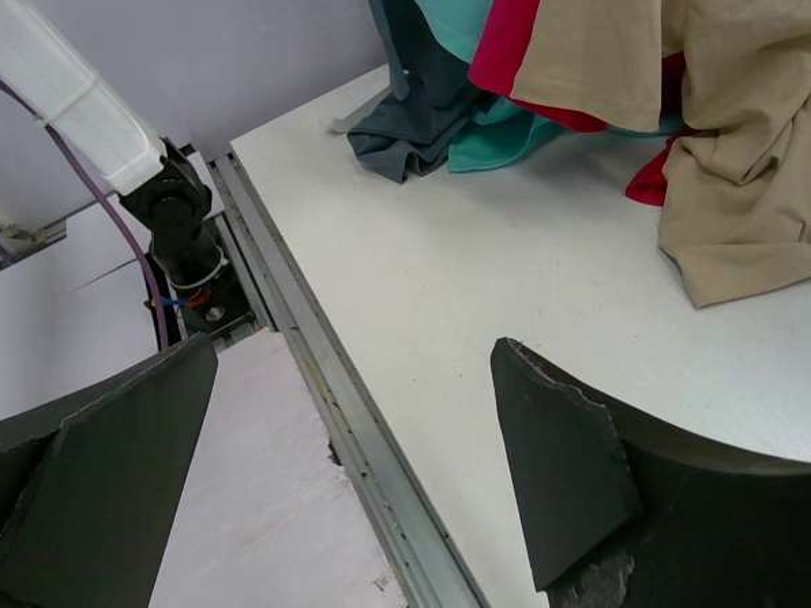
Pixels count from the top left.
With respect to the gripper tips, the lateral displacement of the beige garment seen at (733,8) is 267 mm right.
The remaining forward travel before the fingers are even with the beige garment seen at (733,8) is 324 mm.
